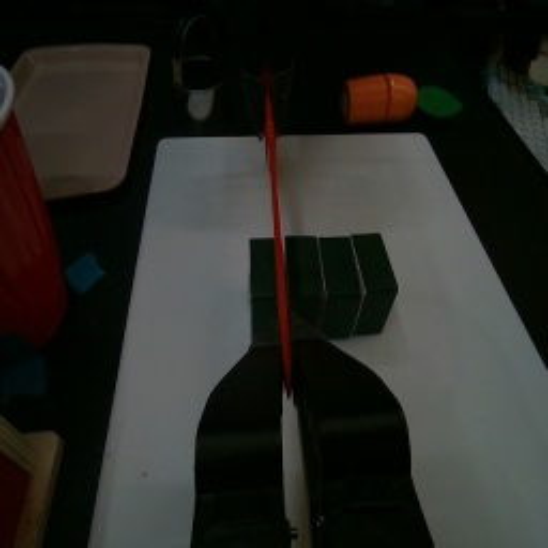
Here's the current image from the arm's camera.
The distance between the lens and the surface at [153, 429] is 174mm.
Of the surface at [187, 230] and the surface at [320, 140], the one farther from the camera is the surface at [320, 140].
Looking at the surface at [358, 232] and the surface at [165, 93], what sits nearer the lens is the surface at [358, 232].
